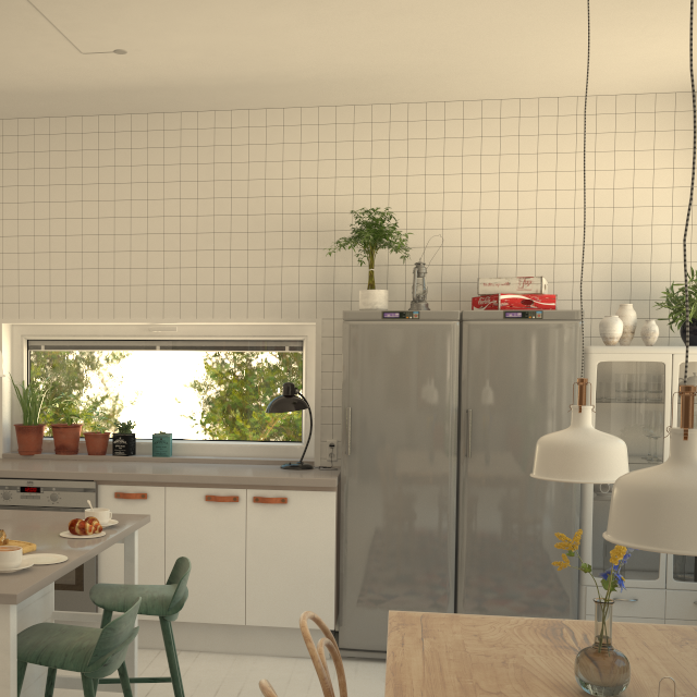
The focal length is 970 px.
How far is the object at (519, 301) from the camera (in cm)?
486.9
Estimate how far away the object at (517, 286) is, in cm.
486.9
